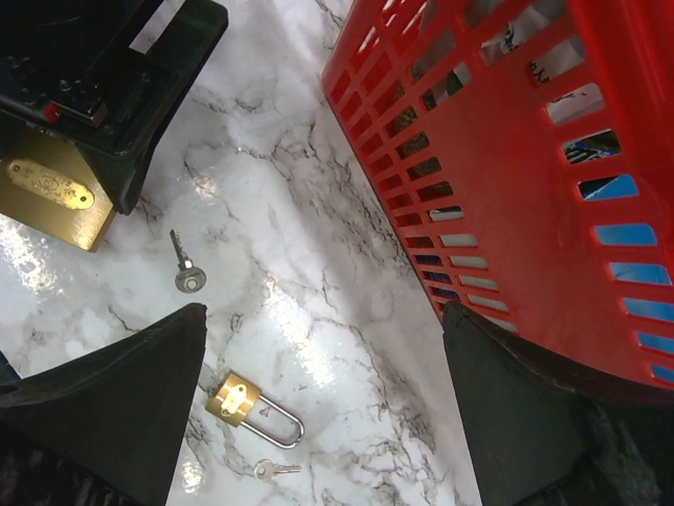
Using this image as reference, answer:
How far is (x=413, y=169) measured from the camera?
25.6cm

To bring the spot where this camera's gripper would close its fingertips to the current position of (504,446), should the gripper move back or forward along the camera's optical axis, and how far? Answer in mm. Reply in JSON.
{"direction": "back", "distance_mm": 56}

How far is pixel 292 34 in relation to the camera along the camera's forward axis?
305mm

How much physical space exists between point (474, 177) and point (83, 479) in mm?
186

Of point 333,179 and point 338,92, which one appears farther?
point 333,179

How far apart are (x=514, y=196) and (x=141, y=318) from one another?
0.233m

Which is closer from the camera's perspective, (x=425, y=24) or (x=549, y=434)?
(x=549, y=434)

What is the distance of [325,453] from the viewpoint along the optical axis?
314 millimetres

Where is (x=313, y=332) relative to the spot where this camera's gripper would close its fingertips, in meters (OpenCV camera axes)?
(-0.014, 0.038, 0.162)

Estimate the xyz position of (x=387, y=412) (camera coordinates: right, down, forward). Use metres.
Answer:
(0.038, 0.127, 0.333)

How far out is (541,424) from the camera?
75mm

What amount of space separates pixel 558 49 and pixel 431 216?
5.46 inches

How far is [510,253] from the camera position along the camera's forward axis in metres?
0.205

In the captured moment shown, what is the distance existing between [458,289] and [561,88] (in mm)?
165

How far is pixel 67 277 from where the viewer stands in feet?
0.829

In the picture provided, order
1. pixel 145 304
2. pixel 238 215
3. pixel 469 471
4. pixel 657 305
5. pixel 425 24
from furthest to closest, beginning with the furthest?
pixel 469 471
pixel 238 215
pixel 145 304
pixel 425 24
pixel 657 305

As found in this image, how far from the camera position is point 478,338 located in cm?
10.8

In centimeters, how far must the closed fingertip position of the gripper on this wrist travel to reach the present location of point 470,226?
11.5

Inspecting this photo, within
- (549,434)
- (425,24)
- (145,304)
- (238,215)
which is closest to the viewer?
(549,434)

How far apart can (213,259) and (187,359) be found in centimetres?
16.3

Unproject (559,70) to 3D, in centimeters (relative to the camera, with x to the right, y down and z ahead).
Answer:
(7.2, -6.1, 13.4)

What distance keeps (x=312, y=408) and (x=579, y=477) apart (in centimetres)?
26.3

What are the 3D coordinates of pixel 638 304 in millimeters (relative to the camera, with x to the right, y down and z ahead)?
(112, 18, 154)

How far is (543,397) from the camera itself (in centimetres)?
7.5

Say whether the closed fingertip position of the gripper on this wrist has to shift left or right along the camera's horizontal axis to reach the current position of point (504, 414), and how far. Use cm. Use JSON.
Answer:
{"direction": "right", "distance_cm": 4.3}

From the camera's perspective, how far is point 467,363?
0.119m

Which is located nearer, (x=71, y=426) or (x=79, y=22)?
(x=71, y=426)
